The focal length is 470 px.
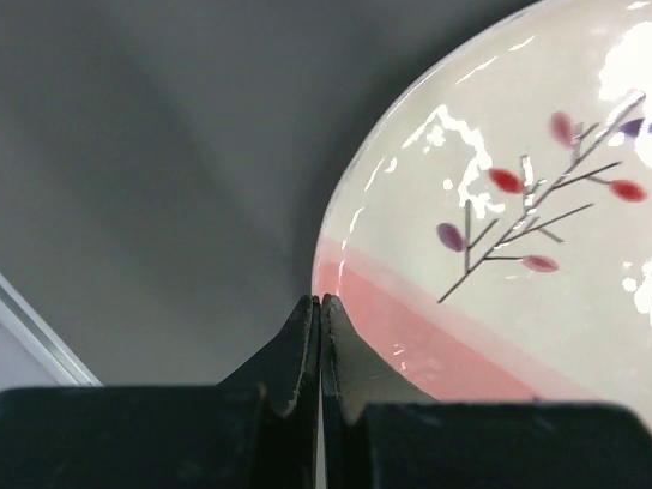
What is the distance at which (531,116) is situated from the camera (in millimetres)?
148

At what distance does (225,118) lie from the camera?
16.3 centimetres

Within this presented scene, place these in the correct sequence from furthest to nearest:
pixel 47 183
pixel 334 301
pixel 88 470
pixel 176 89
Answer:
pixel 47 183 > pixel 176 89 > pixel 334 301 > pixel 88 470

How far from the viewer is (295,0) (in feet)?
0.48

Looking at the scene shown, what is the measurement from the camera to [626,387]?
19.0 centimetres

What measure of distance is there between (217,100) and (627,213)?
145 mm

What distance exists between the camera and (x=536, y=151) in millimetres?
153

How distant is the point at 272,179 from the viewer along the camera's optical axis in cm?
17.2

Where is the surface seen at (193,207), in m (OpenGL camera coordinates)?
(-0.051, 0.014, -0.180)

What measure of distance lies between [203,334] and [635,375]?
18.0 centimetres

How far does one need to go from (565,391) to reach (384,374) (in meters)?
0.14

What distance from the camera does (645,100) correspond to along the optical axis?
0.470 ft

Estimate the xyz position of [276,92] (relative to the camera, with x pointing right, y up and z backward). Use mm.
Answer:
(-17, 51, -158)

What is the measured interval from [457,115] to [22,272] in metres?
0.19

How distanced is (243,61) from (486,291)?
0.12m

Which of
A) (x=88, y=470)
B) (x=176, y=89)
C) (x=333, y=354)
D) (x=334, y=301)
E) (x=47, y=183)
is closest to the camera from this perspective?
(x=88, y=470)

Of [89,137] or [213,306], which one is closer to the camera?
[89,137]

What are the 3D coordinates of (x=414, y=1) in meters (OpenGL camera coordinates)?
(0.027, 0.074, -0.143)

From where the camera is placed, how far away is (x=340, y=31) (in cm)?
14.8

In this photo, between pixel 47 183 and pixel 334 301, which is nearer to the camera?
pixel 334 301

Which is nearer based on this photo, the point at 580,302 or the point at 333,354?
the point at 333,354

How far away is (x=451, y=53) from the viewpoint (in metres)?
0.14
